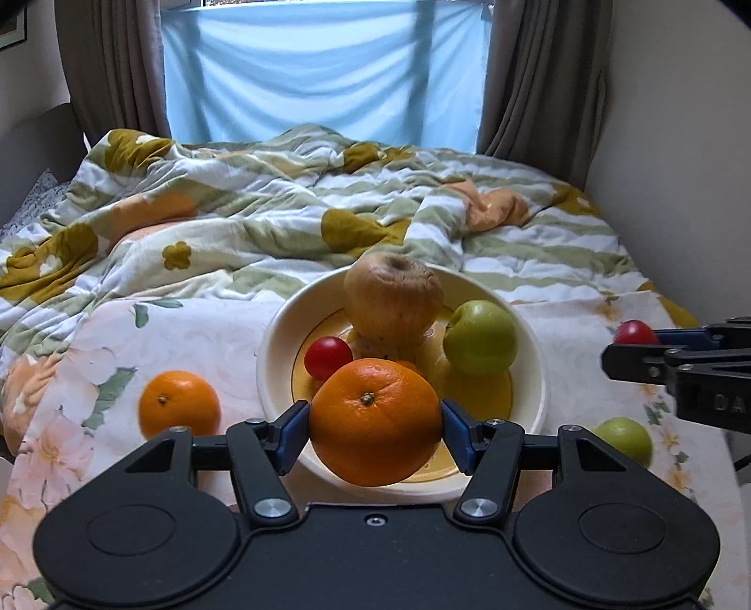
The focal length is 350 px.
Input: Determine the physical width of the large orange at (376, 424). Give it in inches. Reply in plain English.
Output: I'd put it at 2.0 inches.
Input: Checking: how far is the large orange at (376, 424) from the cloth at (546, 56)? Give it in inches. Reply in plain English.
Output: Straight line: 53.0 inches.
